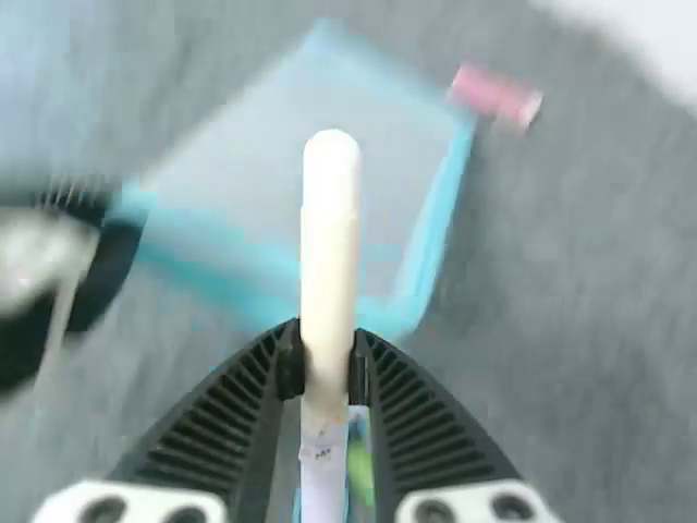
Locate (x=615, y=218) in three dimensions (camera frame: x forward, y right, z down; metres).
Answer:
(0.332, 0.173, -0.030)

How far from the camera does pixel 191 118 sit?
32.6 cm

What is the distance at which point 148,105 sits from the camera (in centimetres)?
32.6

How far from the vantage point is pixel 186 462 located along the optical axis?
0.084 meters

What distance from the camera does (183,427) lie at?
3.58 inches

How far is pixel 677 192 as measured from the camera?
33.9 centimetres

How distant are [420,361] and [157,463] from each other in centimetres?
22.5

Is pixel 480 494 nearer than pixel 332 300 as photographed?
Yes

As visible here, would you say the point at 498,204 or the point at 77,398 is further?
the point at 498,204

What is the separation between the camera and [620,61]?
1.197 ft

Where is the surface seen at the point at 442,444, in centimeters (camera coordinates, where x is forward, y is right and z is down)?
(9.0, 1.5, 3.3)

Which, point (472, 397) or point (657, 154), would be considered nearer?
point (472, 397)

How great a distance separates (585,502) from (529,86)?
273 millimetres

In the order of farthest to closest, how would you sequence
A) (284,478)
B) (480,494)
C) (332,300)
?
1. (284,478)
2. (332,300)
3. (480,494)

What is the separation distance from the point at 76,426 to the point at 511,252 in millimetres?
278

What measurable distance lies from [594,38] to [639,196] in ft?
0.415

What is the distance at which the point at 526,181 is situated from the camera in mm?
336

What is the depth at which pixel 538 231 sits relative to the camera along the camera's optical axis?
32.6 cm

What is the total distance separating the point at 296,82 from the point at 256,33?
47mm

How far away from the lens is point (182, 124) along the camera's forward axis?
0.325 meters

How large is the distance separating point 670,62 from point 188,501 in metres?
0.417

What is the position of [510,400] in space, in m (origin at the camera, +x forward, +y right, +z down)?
(0.290, 0.089, 0.081)

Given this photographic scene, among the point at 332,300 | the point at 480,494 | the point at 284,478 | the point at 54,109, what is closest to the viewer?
the point at 480,494
